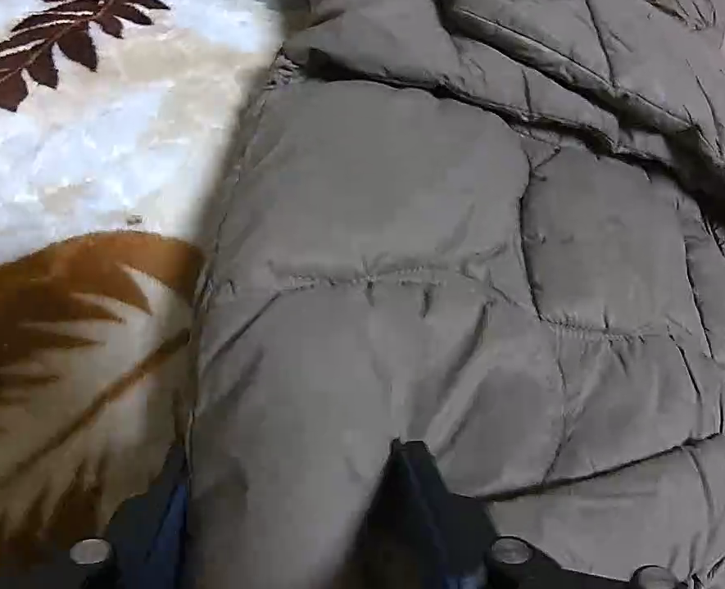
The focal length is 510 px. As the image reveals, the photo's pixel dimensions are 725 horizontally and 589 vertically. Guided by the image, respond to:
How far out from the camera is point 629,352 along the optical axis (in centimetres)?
14.8

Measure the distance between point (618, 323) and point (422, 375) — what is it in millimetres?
79

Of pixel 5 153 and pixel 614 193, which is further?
pixel 614 193

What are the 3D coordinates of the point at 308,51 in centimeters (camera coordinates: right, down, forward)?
(-1.8, -9.0, 17.1)

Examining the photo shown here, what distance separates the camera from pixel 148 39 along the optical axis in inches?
7.39

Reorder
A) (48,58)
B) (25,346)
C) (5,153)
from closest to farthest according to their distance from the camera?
(25,346) < (5,153) < (48,58)

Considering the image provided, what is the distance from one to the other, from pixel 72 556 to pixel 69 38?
8.26 inches

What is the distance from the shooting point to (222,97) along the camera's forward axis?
18.9 centimetres

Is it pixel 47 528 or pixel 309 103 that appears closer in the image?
pixel 47 528

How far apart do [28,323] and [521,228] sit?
0.508ft

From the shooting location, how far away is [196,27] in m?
0.202

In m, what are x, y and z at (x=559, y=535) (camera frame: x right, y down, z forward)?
(0.051, 0.059, 0.109)

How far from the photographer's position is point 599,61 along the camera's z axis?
7.03 inches

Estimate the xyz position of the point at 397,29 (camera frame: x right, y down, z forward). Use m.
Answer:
(0.015, -0.099, 0.169)

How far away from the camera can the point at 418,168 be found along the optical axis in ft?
0.498

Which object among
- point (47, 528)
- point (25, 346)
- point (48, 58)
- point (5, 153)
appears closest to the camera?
point (47, 528)

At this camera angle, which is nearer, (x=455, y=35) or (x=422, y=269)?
(x=422, y=269)

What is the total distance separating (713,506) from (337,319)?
141 mm

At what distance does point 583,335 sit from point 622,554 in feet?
0.216

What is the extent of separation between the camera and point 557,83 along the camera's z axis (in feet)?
0.613

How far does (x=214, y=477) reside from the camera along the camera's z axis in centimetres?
9.4

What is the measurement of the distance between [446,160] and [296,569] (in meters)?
0.127

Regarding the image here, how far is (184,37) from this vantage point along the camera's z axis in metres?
0.196
